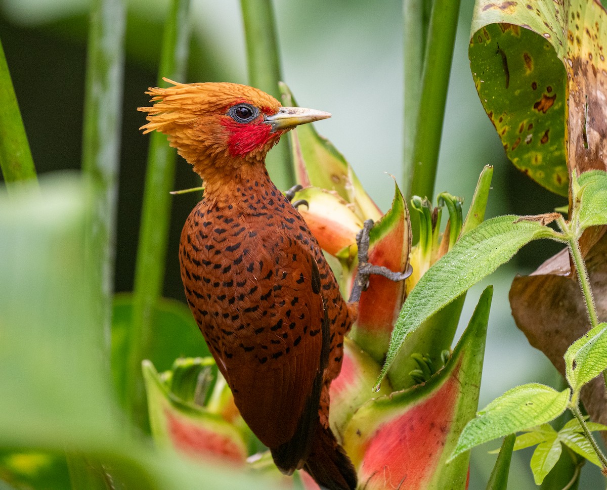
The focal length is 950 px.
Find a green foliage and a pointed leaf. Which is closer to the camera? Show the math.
Green foliage: at (462, 272), depth: about 29.1 cm
Pointed leaf: at (382, 286), depth: about 37.7 cm
Depths: 29.1 < 37.7
Closer: green foliage
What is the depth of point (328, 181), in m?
0.415
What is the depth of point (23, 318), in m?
0.208
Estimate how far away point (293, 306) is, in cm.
36.4
